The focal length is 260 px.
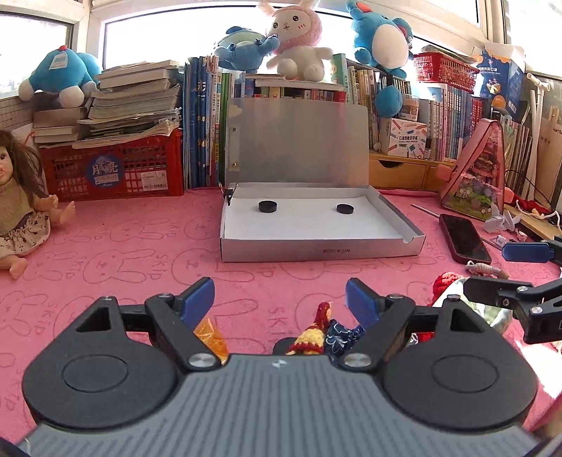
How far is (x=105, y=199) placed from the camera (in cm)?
50.7

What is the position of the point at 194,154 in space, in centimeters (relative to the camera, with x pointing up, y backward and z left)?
(14.3, -53.2, 18.5)

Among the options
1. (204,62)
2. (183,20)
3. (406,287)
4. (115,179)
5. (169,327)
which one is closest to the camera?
(169,327)

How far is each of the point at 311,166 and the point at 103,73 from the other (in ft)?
1.665

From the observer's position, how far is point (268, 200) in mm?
530

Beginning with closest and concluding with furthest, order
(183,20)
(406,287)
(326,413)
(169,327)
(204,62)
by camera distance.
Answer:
(326,413) < (169,327) < (406,287) < (204,62) < (183,20)

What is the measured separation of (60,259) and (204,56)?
18.05 inches

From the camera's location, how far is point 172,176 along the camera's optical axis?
52.2cm

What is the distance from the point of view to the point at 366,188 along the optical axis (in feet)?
1.811

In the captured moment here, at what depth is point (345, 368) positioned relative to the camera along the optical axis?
5.7 cm

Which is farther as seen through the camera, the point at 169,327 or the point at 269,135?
the point at 269,135

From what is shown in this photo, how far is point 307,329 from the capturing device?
20.4 centimetres

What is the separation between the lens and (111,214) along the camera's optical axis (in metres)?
0.441

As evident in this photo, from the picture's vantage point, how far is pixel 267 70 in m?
0.595

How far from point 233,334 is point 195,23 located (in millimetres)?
802

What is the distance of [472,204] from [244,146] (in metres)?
0.557

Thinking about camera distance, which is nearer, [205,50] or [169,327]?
[169,327]

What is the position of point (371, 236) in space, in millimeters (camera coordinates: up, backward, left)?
(-26, -414, -149)

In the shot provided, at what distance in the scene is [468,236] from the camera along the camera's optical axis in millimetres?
405

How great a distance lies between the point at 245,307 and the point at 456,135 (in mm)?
765

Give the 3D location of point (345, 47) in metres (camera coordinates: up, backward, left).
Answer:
(0.453, -0.565, -0.170)

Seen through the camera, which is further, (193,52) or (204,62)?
(193,52)

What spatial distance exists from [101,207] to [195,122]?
0.896 ft
